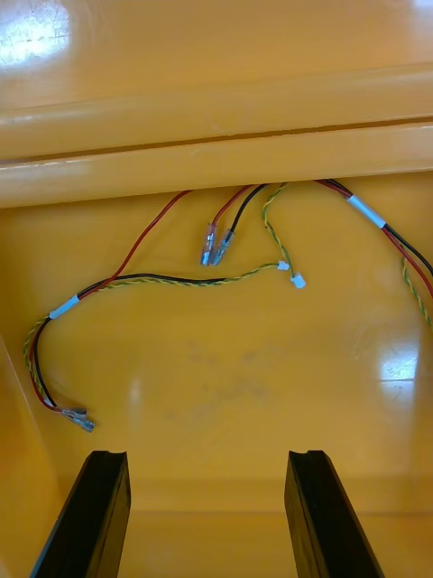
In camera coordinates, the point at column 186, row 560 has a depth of 26.8 cm.
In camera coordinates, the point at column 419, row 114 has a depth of 11.0 cm.
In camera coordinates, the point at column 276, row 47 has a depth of 15.8 cm.
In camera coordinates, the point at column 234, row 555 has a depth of 26.9 cm.
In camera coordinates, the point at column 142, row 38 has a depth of 16.0 cm.
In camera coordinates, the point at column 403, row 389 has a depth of 23.1 cm.
